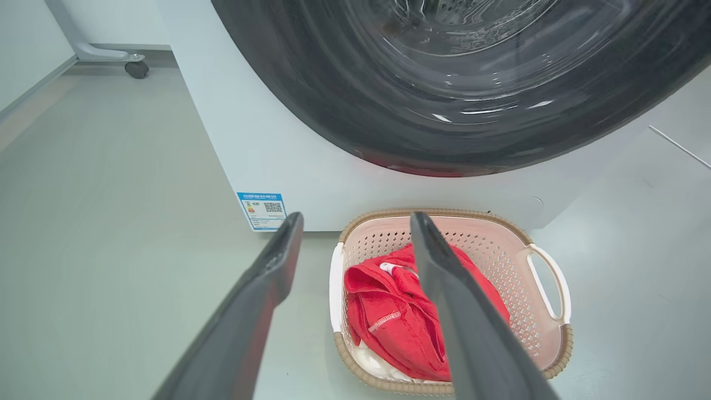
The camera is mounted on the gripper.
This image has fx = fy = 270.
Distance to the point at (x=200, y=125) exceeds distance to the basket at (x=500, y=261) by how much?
About 0.335 m.
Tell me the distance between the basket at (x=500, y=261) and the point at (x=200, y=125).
About 0.828 m.
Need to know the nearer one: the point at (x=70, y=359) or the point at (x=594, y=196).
The point at (x=70, y=359).
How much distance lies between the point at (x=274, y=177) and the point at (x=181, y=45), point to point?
About 0.194 m.
